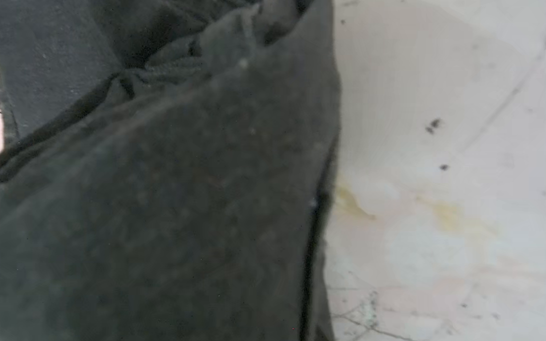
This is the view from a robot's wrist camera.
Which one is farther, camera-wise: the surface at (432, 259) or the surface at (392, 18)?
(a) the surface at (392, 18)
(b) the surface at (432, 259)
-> (b) the surface at (432, 259)
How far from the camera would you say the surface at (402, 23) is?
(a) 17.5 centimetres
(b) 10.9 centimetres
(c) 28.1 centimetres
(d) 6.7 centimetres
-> (b) 10.9 centimetres
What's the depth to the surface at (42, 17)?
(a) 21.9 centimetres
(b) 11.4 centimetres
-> (b) 11.4 centimetres
